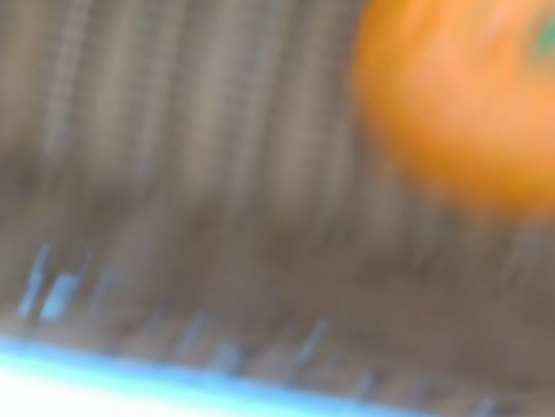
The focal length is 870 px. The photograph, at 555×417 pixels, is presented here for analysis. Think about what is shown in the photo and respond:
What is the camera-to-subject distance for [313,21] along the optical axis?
0.252 m

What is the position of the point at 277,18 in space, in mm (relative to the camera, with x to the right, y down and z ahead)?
(0, -54, 251)

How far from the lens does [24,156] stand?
0.248 metres

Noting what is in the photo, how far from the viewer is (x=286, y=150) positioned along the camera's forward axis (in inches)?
9.98

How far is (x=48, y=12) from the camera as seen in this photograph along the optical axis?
244 millimetres

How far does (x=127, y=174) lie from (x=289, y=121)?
1.92 inches

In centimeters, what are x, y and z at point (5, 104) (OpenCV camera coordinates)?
(-7.7, -3.0, 24.5)

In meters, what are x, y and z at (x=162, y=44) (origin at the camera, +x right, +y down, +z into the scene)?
(-0.033, -0.046, 0.249)

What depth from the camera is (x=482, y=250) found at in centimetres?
26.0

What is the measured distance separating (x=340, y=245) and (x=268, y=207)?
2.3 cm

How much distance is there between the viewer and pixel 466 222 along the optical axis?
0.850 ft

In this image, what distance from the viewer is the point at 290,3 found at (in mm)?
251

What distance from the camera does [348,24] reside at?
25.1cm

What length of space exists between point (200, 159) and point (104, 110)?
31 millimetres

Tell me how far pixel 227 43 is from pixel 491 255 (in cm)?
9.7

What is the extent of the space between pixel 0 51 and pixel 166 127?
0.167 feet

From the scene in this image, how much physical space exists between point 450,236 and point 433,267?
10mm

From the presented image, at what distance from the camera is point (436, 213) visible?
10.17 inches
